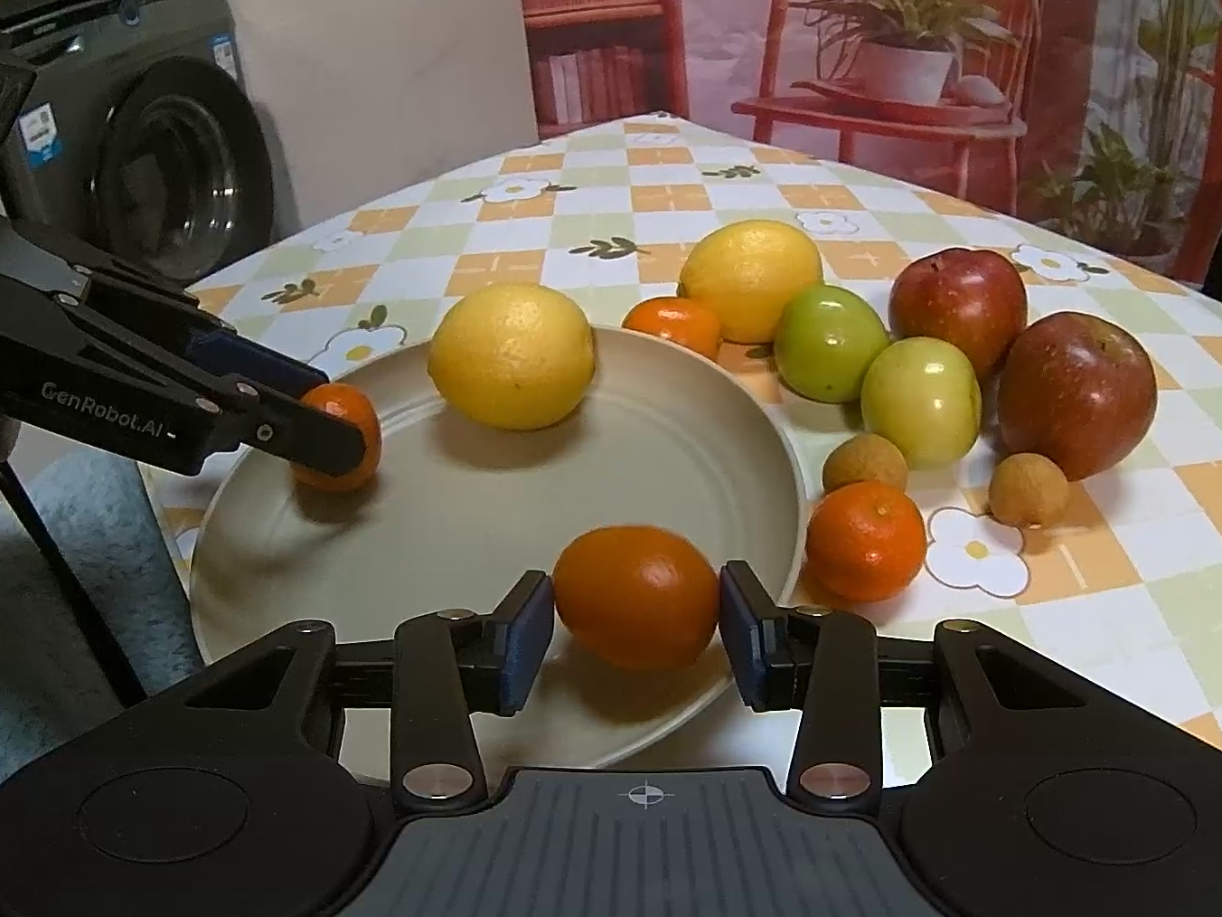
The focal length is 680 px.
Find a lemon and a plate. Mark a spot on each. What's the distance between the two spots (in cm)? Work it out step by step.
Lemon: pixel (511, 354), depth: about 22.6 cm
Plate: pixel (666, 443), depth: about 24.6 cm
Difference in the image plane: about 6.2 cm
Depth difference = 24.6 - 22.6 = 2.0 cm
Straight-line distance = sqrt(difference in the image plane^2 + depth difference^2) = sqrt(6.2^2 + 2.0^2) = 6.5 cm
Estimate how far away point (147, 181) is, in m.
0.93
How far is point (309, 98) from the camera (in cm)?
110.0
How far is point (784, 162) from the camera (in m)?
0.53
